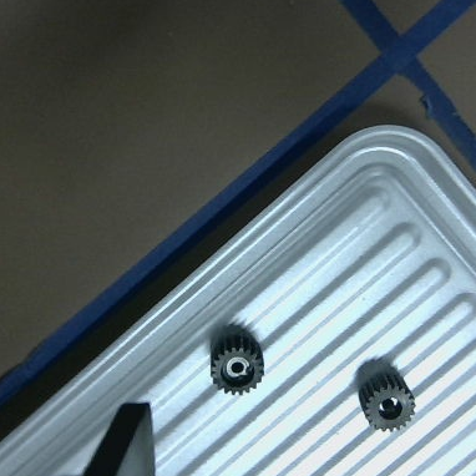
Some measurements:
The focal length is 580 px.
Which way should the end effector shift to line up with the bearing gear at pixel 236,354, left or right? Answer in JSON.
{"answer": "left"}
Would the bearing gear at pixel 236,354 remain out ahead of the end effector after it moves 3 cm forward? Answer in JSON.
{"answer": true}
